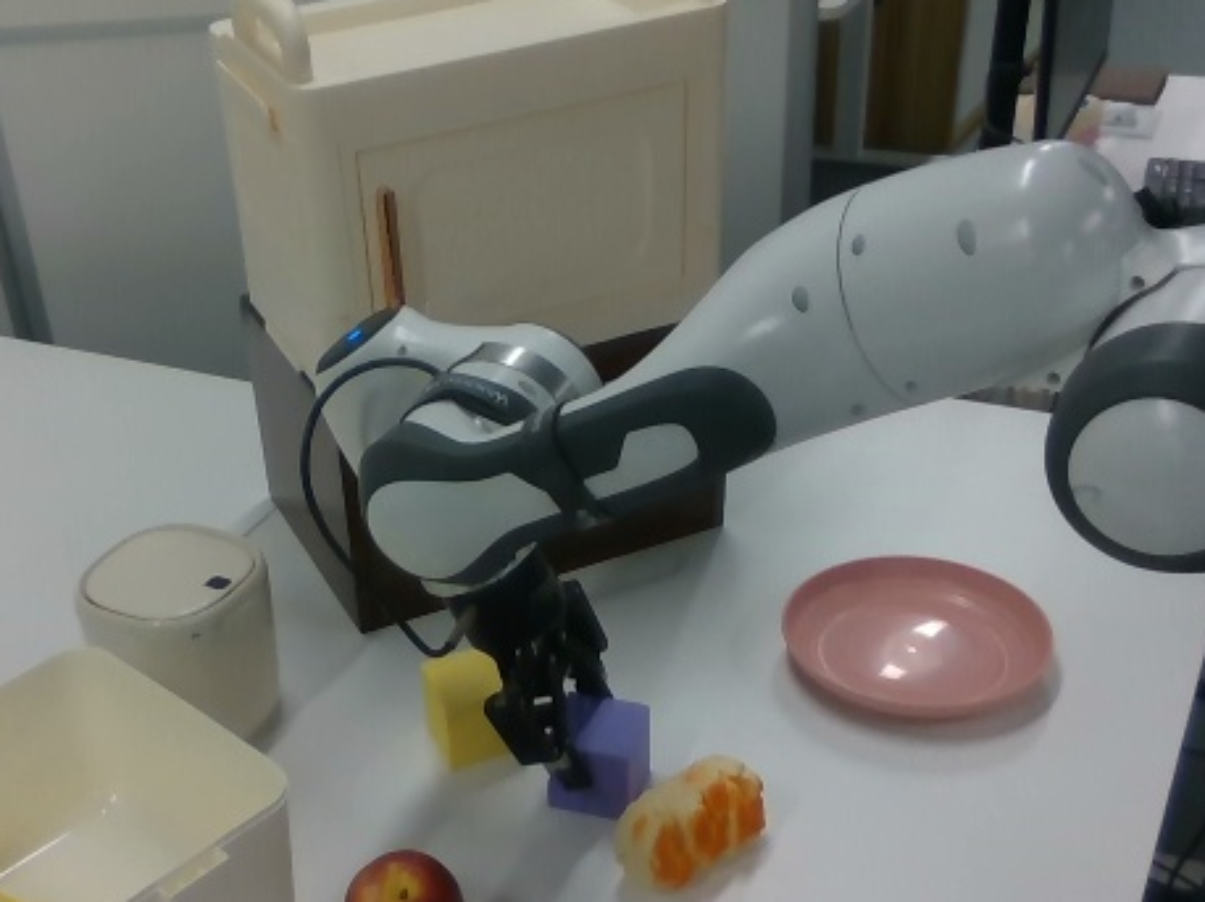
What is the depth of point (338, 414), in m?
0.984
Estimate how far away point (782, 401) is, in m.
0.769
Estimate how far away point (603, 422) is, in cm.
79.8
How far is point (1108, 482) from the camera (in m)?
0.639
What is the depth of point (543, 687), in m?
1.070
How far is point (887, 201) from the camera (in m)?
0.733
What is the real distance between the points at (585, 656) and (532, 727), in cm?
8.8
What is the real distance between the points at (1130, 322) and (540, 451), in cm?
28.3
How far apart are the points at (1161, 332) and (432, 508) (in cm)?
37.1
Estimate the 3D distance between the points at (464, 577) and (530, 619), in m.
0.158
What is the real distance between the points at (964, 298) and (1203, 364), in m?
0.112
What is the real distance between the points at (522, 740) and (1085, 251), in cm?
49.8
